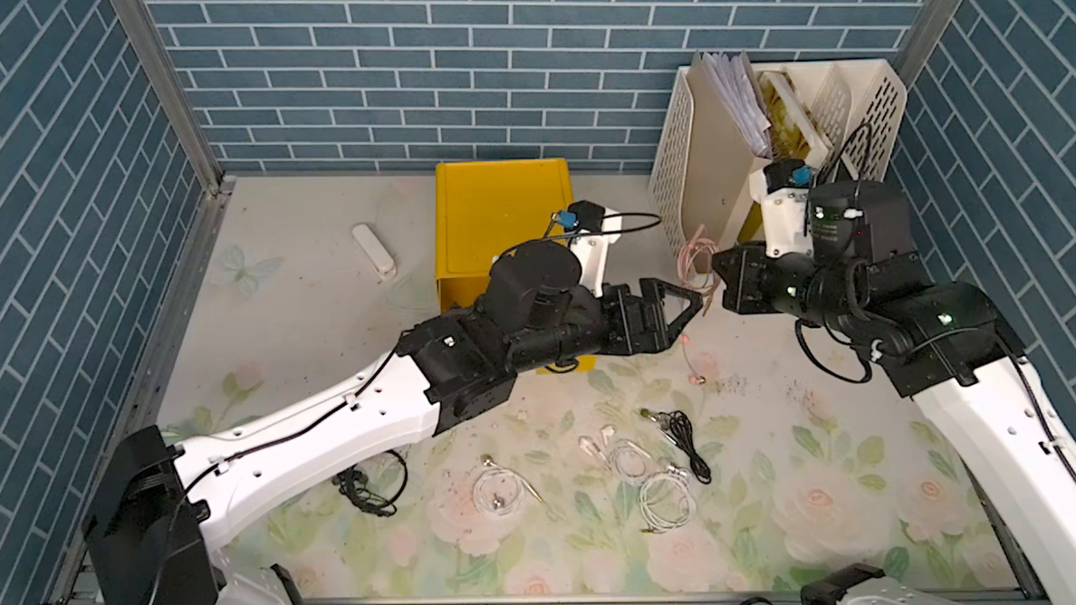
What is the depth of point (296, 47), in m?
1.066
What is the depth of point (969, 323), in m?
0.466
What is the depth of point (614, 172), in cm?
128.1
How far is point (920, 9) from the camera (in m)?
1.018
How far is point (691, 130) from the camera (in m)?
0.976
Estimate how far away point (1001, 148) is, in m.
0.889
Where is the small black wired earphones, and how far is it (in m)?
(676, 424), 0.922 m
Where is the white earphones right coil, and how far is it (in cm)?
(667, 499), 85.8 cm
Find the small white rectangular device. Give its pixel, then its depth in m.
(379, 254), 1.083 m
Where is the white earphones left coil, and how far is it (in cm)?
(496, 490), 86.6 cm
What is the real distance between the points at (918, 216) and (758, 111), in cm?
40.3
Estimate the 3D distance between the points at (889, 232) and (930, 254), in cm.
65.5
